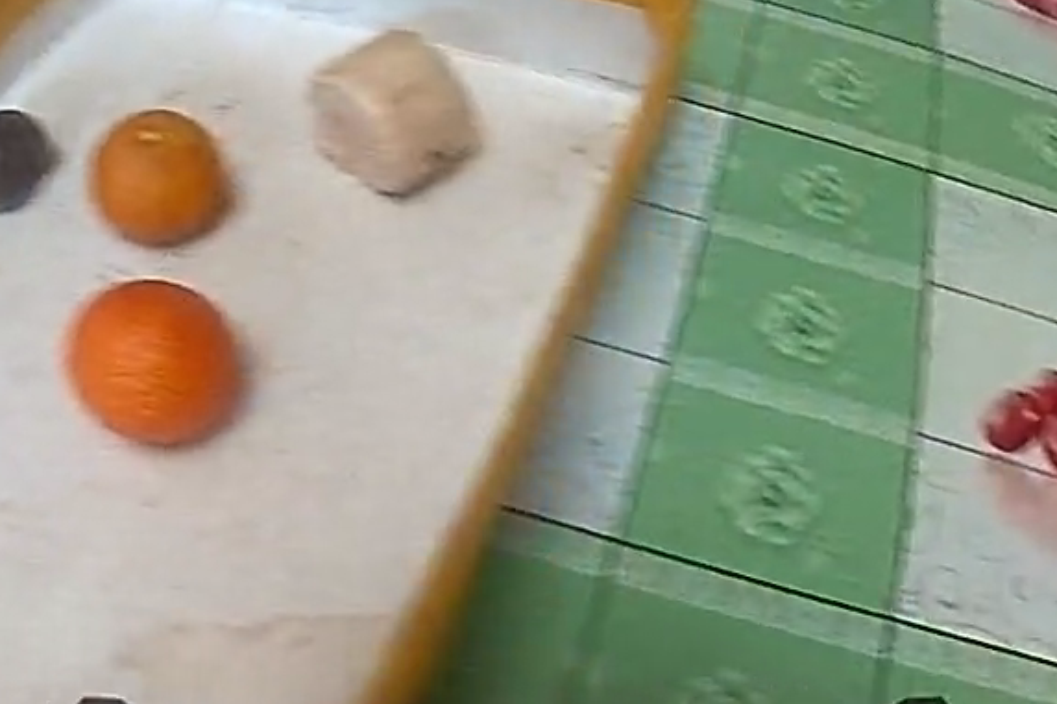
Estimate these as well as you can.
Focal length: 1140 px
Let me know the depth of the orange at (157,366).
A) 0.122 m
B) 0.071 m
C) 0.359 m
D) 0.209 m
D

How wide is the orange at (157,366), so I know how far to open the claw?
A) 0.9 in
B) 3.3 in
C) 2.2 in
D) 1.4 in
D

